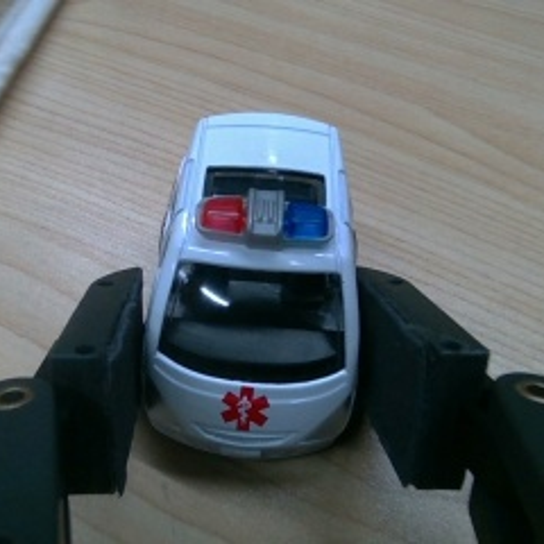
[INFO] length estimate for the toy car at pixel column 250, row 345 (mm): 63
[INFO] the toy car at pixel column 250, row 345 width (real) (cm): 3
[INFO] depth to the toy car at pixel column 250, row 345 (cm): 8
